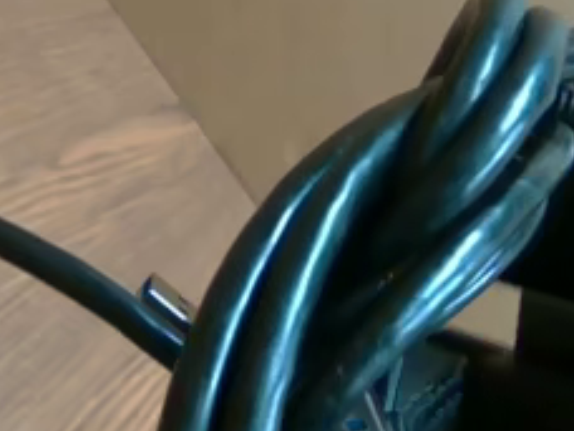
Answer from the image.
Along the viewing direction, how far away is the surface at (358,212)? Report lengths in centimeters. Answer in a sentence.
From the viewpoint of this photo, the surface at (358,212) is 8.6 cm away.
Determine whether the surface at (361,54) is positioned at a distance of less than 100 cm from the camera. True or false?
true
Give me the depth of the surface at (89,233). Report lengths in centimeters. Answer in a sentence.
In camera coordinates, the surface at (89,233) has a depth of 65.5 cm.
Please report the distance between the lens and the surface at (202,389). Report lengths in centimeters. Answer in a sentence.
From the lens, the surface at (202,389) is about 7.4 cm away.
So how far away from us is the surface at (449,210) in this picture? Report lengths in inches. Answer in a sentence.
In camera coordinates, the surface at (449,210) has a depth of 3.4 in.
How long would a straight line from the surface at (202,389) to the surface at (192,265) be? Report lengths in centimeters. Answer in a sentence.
The Euclidean distance from the surface at (202,389) to the surface at (192,265) measures 68.5 cm.
